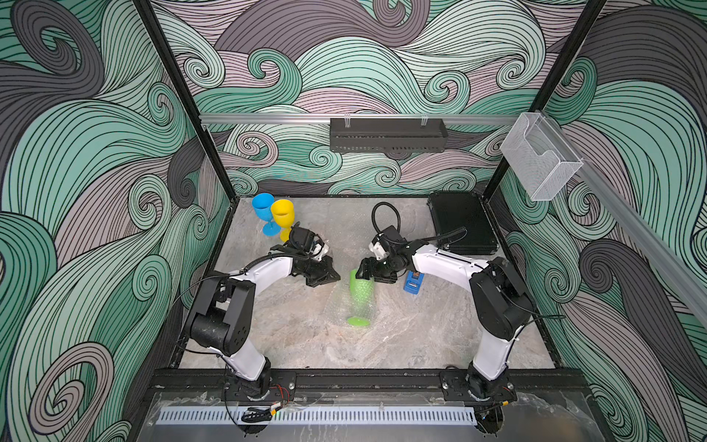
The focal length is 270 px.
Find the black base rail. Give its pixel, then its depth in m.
(369, 380), 0.764 m
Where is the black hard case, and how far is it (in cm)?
(463, 226), 63.2 cm
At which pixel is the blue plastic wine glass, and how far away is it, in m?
(261, 202), 0.992 m
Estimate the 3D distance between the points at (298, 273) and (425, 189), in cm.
76.8
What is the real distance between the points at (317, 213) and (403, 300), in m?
0.51
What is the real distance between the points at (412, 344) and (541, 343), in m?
0.40
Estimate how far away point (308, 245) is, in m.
0.78
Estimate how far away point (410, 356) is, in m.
0.80
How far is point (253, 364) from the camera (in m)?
0.61
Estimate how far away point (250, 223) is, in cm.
114.1
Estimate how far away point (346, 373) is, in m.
0.78
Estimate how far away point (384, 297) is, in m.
0.92
